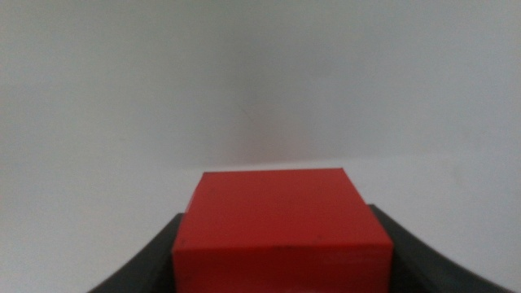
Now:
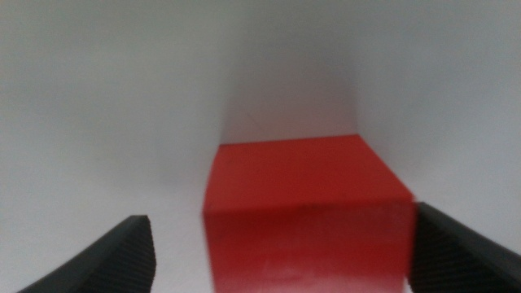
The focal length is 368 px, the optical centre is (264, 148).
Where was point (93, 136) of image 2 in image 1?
[119, 120]
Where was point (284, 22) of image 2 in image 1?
[273, 33]
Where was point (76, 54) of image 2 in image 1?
[111, 54]
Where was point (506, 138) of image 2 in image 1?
[449, 128]
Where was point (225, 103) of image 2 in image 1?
[226, 95]
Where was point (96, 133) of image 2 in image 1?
[122, 117]
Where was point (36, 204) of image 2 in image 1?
[67, 177]
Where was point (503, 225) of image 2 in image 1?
[451, 201]
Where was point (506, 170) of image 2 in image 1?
[450, 154]
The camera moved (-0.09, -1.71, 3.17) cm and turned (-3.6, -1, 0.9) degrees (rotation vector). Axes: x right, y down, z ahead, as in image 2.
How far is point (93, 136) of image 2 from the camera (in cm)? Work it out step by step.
In image 1: (119, 120)
Lens distortion: small
With the camera's turn undone = (119, 120) rotated by (3.6, 1, -0.9) degrees = (125, 99)
Shift in y = 99 - 136 = -37 px
Pixels from centre = 99 - 148 = -49 px
Depth = (focal length × move down - pixels from centre × move ahead) / shift = (368 × (-1.71) - (-49) × 3.17) / (-37) = (-629.28 - (-155.33)) / (-37) = -473.95 / (-37) = 12.8 cm
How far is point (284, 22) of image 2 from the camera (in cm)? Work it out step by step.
In image 1: (273, 33)
Lens distortion: small
With the camera's turn undone = (273, 33) rotated by (3.6, 1, -0.9) degrees = (278, 7)
Shift in y = 7 - 22 = -15 px
Pixels from centre = 7 - 148 = -141 px
Depth = (focal length × move down - pixels from centre × move ahead) / shift = (368 × (-1.71) - (-141) × 3.17) / (-15) = (-629.28 - (-446.97)) / (-15) = -182.31 / (-15) = 12.2 cm
